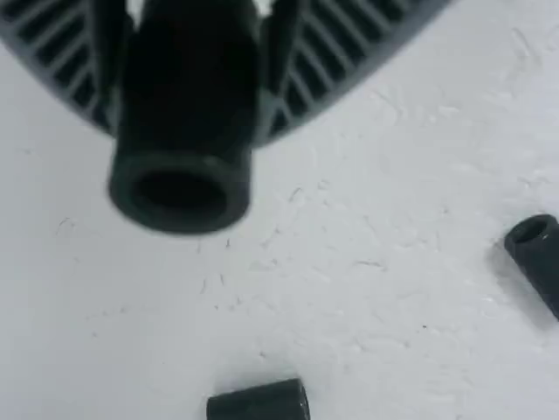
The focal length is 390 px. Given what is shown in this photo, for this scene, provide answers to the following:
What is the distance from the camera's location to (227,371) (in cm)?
23.0

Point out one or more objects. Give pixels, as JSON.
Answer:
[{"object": "black sleeve", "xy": [179, 189]}]
